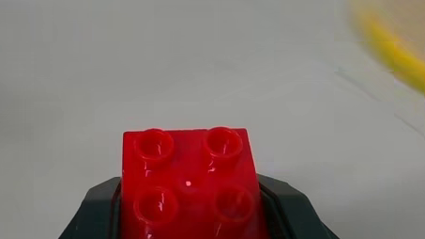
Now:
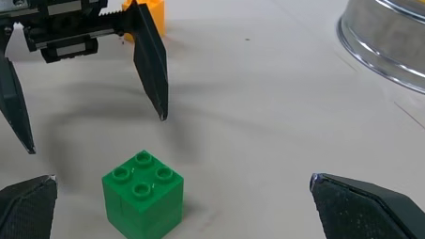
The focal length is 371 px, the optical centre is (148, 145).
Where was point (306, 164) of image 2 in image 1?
[109, 32]
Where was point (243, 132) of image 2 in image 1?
[44, 14]
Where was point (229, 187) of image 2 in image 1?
[30, 70]
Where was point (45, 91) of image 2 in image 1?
out of view
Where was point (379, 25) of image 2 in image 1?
out of view
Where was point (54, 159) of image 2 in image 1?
out of view
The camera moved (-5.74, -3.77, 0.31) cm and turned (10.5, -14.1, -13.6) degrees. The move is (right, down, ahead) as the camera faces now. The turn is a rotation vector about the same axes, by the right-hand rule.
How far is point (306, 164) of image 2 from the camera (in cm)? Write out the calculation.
Match in image 1: (109, 32)
Lens distortion: small
Corrected for the turn = (109, 32) rotated by (-10.5, 14.1, 13.6) degrees = (219, 107)
Disparity in x = 219 − 306 = -87 px
Pixels from centre = 219 − 148 = 71 px
Depth = (focal length × move right − pixels from centre × move ahead) ÷ disparity = (371 × (-5.74) − 71 × 0.31) ÷ (-87) = (-2129.54 − 22.01) ÷ (-87) = -2151.55 ÷ (-87) = 24.7 cm
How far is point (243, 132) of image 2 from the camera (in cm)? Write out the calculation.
Match in image 1: (44, 14)
Lens distortion: small
Corrected for the turn = (44, 14) rotated by (-10.5, 14.1, 13.6) degrees = (163, 80)
Disparity in x = 163 − 243 = -80 px
Pixels from centre = 163 − 148 = 15 px
Depth = (focal length × move right − pixels from centre × move ahead) ÷ disparity = (371 × (-5.74) − 15 × 0.31) ÷ (-80) = (-2129.54 − 4.65) ÷ (-80) = -2134.19 ÷ (-80) = 26.7 cm
